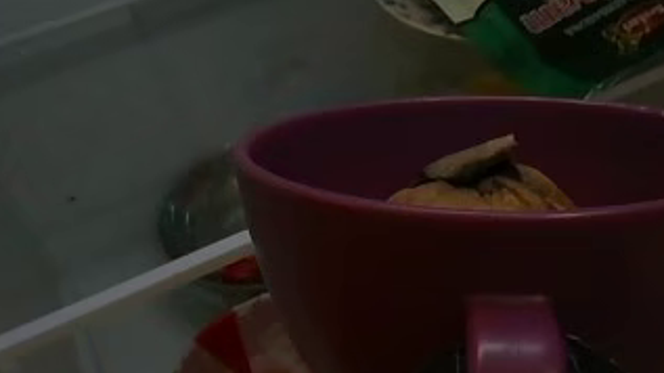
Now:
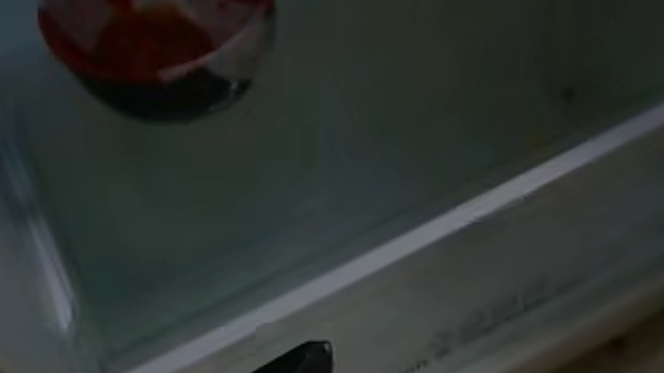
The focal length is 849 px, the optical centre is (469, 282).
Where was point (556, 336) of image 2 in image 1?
out of view
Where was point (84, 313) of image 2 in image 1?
out of view
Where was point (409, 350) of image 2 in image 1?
out of view
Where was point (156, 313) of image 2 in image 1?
out of view
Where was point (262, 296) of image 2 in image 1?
out of view
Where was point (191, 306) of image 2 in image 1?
out of view
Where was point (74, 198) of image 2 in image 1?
out of view
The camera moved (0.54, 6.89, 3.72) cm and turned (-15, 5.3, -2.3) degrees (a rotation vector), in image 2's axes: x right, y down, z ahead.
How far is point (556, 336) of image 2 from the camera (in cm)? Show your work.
Same point in image 1: out of view, so can't triangulate
Depth ≈ 65.9 cm
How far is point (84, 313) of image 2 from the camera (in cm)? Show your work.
Same point in image 1: out of view, so can't triangulate
Depth ≈ 44.4 cm
